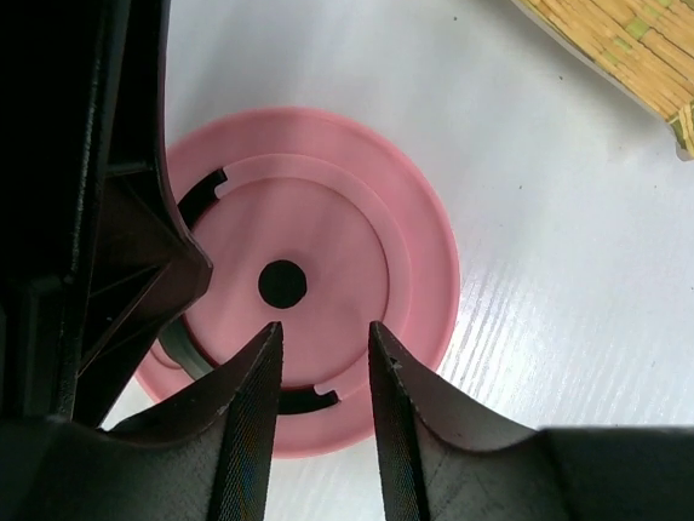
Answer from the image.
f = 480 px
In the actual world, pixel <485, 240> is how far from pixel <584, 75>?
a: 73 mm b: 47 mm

a

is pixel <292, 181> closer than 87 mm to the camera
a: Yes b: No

b

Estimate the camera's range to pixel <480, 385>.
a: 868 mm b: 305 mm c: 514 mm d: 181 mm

d

